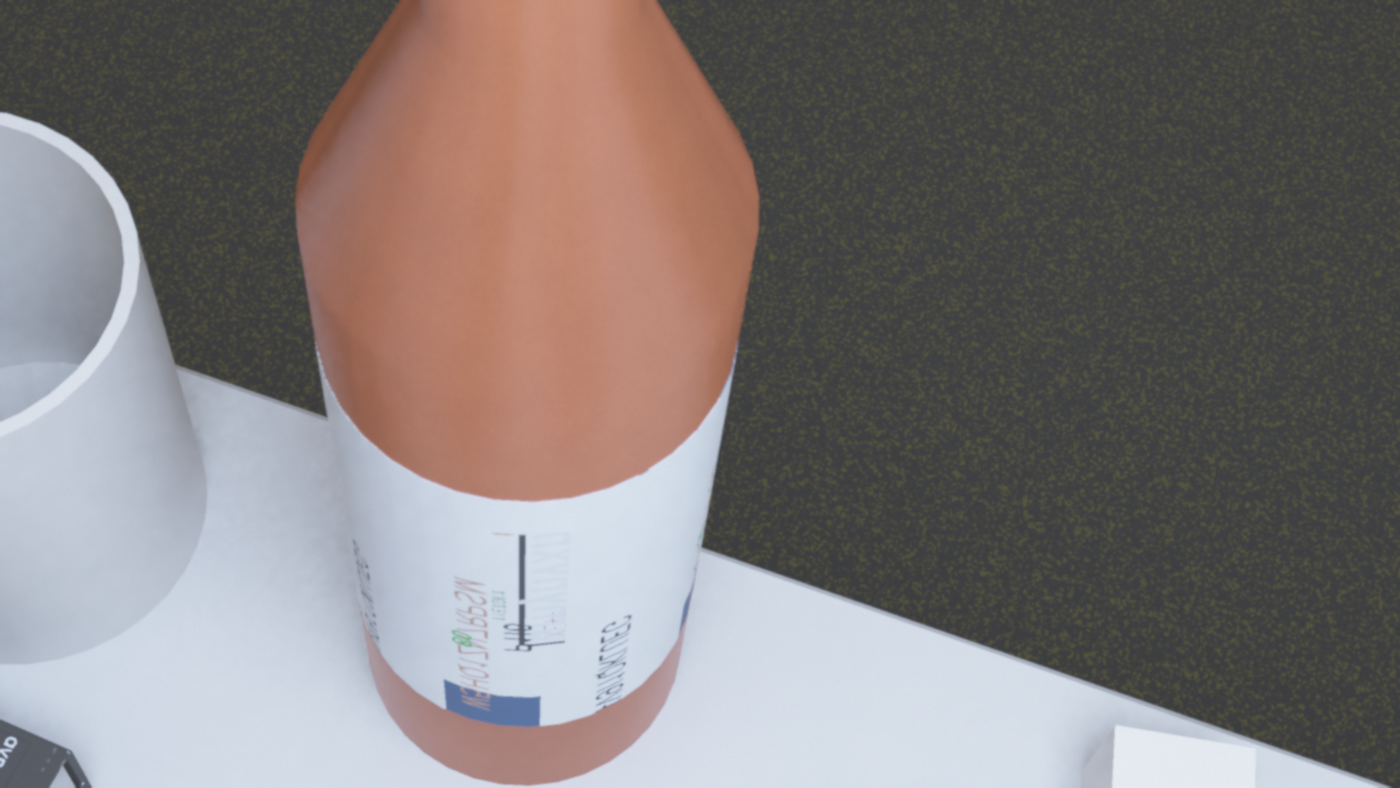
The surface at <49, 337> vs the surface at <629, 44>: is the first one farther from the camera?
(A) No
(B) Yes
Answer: (B)
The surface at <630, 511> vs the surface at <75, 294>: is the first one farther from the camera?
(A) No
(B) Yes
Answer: (A)
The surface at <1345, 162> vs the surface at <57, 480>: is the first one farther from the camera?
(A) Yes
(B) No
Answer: (A)
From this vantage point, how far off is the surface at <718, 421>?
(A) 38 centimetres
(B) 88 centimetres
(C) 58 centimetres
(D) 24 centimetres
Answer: (A)
